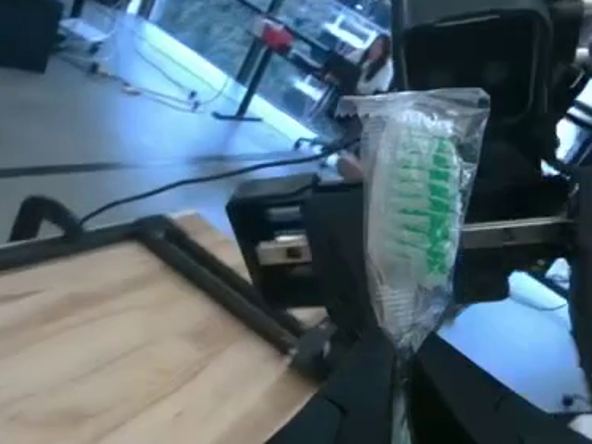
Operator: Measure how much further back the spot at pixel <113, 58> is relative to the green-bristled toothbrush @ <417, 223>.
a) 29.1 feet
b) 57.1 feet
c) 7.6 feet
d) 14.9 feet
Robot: d
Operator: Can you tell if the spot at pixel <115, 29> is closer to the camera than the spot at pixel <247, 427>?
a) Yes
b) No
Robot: b
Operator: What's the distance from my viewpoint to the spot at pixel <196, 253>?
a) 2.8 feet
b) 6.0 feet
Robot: a
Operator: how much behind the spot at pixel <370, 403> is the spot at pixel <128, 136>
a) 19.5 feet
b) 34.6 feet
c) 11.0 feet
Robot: c
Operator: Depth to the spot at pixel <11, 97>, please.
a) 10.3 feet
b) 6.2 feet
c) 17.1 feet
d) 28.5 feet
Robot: a
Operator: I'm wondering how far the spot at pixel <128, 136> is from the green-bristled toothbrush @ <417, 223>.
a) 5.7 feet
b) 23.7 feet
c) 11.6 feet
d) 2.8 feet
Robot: c
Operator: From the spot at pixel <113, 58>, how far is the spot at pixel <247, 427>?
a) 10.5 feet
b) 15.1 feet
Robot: b
